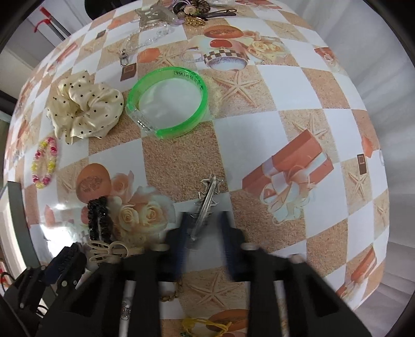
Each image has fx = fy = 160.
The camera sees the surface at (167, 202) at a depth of 0.131 metres.
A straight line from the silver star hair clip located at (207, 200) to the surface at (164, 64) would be 0.152 metres long.
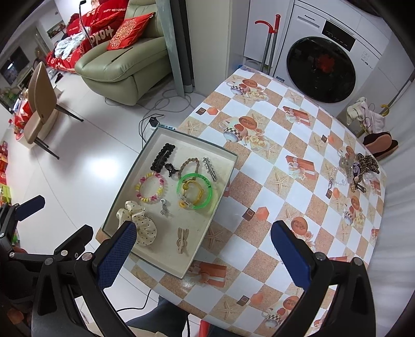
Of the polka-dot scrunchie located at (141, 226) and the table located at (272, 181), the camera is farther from the table.
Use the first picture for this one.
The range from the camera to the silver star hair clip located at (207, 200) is 0.128 metres.
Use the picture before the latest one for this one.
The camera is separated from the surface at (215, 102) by 0.137 metres.
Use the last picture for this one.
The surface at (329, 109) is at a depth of 0.820 metres.
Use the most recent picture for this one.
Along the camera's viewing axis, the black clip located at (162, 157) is 0.373 metres out.
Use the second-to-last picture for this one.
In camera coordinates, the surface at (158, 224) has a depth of 0.129 metres.
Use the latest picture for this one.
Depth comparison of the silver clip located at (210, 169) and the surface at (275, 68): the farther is the surface at (275, 68).
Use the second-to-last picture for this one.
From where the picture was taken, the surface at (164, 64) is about 0.144 metres away.
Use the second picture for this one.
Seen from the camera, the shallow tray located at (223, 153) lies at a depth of 0.365 metres.
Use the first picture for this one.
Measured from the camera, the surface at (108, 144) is 0.137 metres away.
